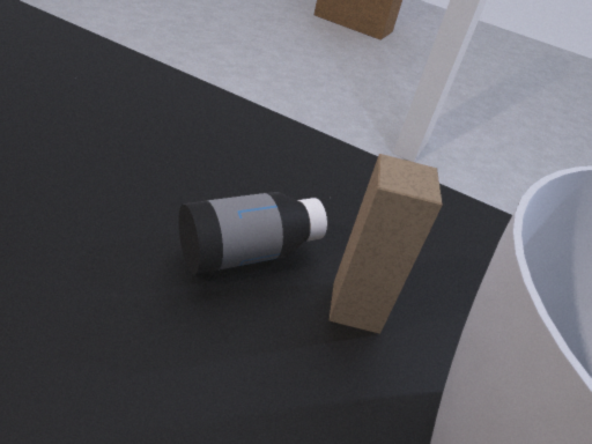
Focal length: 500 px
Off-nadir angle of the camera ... 51 deg
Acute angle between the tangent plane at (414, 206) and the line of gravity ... 0 deg
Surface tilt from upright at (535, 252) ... 8 deg
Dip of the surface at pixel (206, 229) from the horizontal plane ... 35 deg
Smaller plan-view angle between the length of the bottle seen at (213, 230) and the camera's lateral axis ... 26 deg
